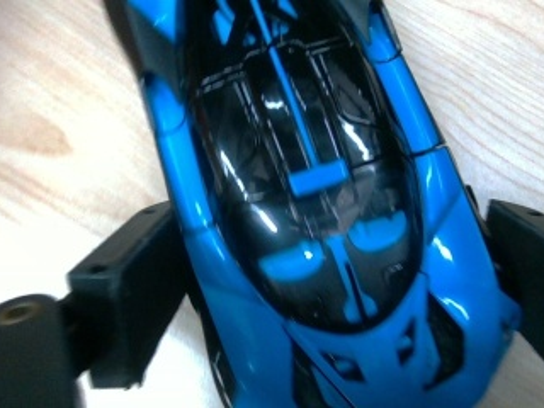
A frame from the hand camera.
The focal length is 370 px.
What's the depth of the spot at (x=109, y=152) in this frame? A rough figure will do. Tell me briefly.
11 cm, roughly.

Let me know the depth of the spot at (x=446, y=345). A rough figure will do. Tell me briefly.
Around 7 cm.

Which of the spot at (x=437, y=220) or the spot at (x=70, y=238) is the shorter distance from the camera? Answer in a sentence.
The spot at (x=437, y=220) is nearer.

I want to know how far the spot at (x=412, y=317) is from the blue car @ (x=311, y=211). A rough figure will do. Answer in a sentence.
The distance is about 3 cm.

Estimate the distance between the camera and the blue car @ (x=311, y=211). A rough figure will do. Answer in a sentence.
I'd say 7 cm.

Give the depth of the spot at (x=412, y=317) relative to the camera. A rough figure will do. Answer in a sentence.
I'd say 7 cm.

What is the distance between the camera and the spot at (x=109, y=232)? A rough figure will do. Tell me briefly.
Depth: 11 cm.

